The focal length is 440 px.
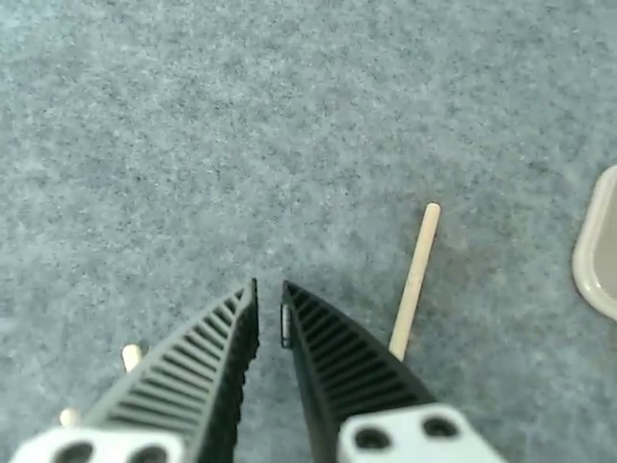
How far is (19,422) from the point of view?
15.0 centimetres

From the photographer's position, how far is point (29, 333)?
0.16 m

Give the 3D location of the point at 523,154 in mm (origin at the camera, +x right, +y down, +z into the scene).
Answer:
(92, -31, 180)

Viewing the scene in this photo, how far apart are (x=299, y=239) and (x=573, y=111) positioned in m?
0.13

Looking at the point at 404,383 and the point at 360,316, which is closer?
the point at 404,383

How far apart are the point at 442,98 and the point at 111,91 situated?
134 millimetres

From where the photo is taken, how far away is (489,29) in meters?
0.19

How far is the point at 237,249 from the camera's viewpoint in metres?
0.17

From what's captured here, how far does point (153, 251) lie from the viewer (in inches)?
6.45

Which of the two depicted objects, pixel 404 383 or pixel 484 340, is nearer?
pixel 404 383

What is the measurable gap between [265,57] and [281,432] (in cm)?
14.5

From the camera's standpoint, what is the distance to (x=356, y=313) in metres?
0.16

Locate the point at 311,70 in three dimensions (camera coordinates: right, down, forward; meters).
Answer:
(0.005, -0.066, 0.181)

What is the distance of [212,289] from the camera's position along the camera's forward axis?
0.16 meters

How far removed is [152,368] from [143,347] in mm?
71

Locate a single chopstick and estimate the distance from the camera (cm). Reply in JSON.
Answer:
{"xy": [415, 281], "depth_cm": 16.5}

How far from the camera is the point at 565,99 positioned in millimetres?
186
